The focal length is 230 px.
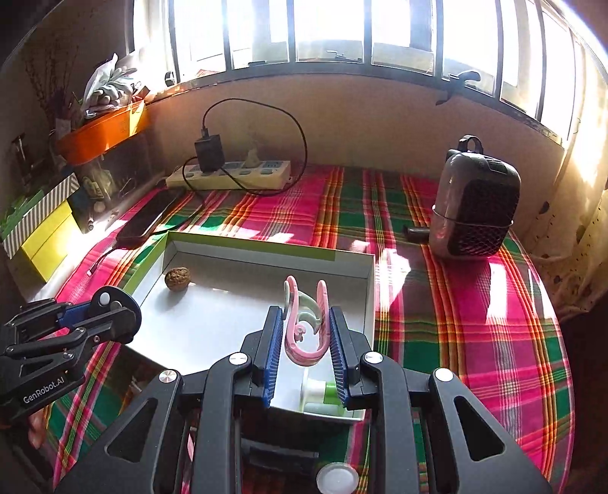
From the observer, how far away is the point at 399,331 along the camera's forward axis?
193 mm

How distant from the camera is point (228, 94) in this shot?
38.5 cm

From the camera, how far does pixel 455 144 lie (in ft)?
1.16

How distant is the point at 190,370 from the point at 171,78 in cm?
60.2

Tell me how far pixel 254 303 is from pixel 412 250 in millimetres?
198

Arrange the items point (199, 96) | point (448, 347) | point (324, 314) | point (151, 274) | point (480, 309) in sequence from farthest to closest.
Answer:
point (199, 96), point (151, 274), point (480, 309), point (448, 347), point (324, 314)

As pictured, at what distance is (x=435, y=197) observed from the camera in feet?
1.21

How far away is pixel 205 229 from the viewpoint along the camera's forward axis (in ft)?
1.02

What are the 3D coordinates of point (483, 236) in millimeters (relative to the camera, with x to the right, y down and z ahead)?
(209, -22, 211)

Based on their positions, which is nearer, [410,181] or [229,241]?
[229,241]

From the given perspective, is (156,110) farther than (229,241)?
Yes

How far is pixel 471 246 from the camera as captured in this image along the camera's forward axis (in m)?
0.22

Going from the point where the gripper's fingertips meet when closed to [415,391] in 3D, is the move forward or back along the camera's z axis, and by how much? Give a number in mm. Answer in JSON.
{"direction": "back", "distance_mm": 67}

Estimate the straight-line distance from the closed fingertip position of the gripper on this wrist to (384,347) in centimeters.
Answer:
9.9

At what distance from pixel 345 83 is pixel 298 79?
3.51 inches

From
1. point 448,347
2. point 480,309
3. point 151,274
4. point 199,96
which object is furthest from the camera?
point 199,96

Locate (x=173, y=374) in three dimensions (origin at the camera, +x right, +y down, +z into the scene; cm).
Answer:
(-4.6, 4.2, 6.6)

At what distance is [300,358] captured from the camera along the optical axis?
0.362ft

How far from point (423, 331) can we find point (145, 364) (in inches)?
10.49

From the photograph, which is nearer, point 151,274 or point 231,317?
point 231,317

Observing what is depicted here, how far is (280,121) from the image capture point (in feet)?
1.36

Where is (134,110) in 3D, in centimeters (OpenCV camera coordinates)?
(-37.3, -32.2, 34.1)

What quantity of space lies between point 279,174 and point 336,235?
15.7cm

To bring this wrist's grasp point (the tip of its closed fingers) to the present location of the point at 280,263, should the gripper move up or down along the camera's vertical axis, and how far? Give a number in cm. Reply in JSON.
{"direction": "up", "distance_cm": 2.7}

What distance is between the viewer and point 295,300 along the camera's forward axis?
0.377 feet

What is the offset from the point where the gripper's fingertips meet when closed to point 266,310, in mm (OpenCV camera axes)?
(-35, 16, 84)

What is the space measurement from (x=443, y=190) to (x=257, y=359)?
0.24 meters
